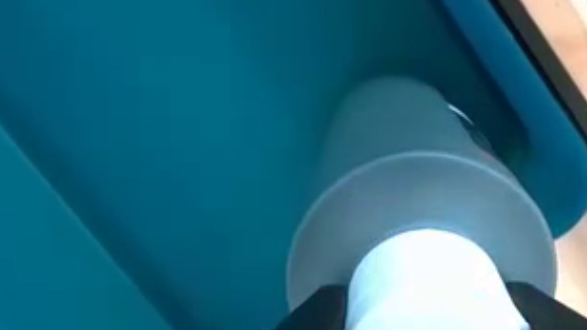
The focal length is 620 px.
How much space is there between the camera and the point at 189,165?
10.30 inches

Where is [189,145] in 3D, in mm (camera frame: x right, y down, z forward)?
(-41, -7, 260)

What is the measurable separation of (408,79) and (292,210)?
7.1 centimetres

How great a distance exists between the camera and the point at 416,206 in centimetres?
10.5

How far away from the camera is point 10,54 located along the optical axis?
0.27m

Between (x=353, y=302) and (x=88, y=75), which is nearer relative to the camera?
(x=353, y=302)

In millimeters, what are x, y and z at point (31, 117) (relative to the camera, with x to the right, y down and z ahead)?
(-104, -19, 270)

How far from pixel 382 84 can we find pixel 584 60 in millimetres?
77

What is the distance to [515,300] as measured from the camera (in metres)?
0.09

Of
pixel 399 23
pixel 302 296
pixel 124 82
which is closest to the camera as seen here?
pixel 302 296

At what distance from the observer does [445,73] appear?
0.774 feet

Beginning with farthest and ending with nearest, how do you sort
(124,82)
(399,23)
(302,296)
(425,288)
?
(124,82)
(399,23)
(302,296)
(425,288)

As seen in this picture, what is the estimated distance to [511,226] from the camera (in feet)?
0.34

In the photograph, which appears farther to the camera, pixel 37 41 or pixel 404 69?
pixel 37 41

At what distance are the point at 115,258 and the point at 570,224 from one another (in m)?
0.19

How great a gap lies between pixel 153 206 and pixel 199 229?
2.1 cm

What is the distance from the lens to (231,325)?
271 mm

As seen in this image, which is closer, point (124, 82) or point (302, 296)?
point (302, 296)

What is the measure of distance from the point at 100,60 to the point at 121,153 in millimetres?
37

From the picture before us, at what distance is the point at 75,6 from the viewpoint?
0.26m

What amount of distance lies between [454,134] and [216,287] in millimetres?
166

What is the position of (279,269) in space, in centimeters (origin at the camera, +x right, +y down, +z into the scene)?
(-0.5, 4.4, 26.3)

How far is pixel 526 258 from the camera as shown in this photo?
0.340ft
